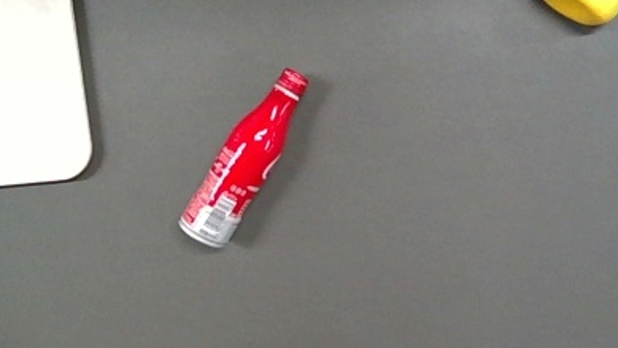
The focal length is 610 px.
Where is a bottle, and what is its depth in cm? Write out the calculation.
Pixel: (251, 150)
Opposite edges: (197, 241), (297, 73)
Size in pixels = sqrt((297 - 197)**2 + (241 - 73)**2) = 196 px
Real size ~ 18.7 cm
Depth = focal length * real size / size in pixels = 610 * 18.7 / 196 = 58.2 cm
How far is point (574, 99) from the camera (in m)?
0.61
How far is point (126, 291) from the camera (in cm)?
64.8
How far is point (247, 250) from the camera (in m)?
0.64
